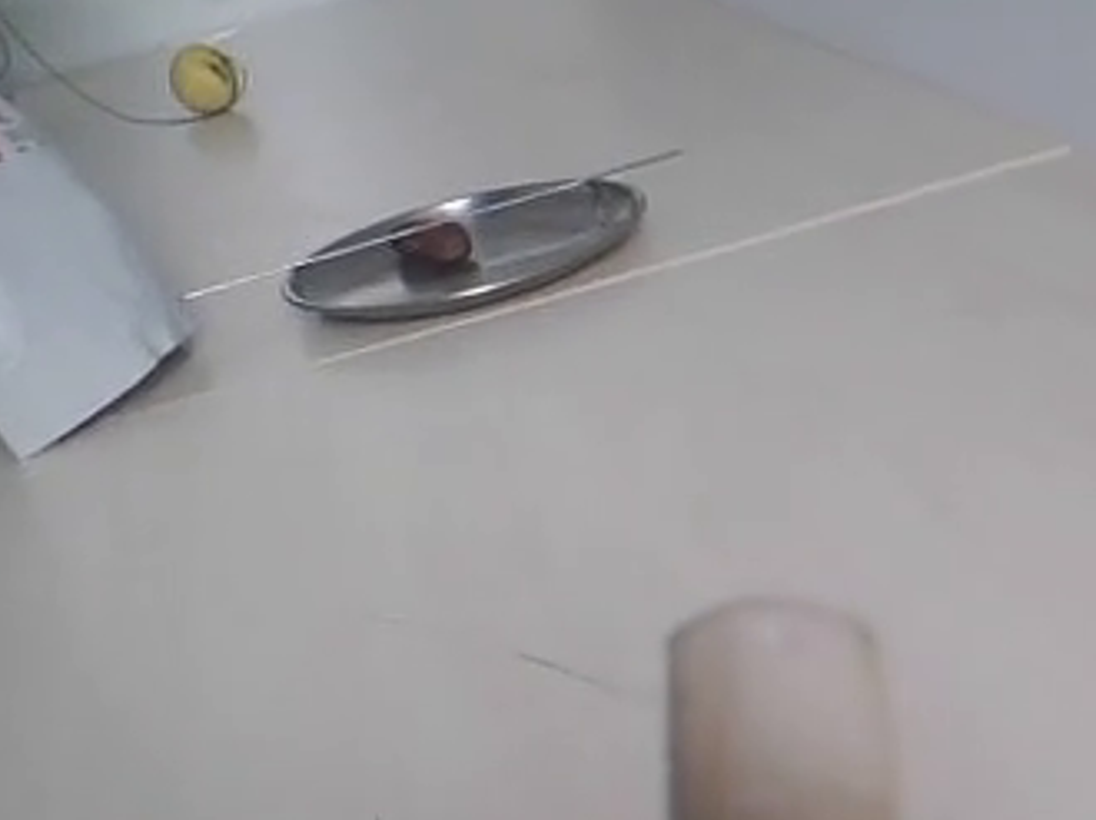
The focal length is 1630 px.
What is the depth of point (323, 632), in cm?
56.0
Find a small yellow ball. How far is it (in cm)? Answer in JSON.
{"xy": [200, 74], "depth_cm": 147.8}
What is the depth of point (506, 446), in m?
0.667
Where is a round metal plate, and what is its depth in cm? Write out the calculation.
Position in the image: (533, 234)
Edge pixels: (289, 302), (641, 204)
Apparent size = √((641 − 289)² + (302 − 204)²) = 365 px
True size ≈ 19.5 cm
Distance from the camera = focal length × true size / apparent size = 1630 × 19.5 / 365 = 87.1 cm
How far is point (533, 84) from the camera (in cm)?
127.1
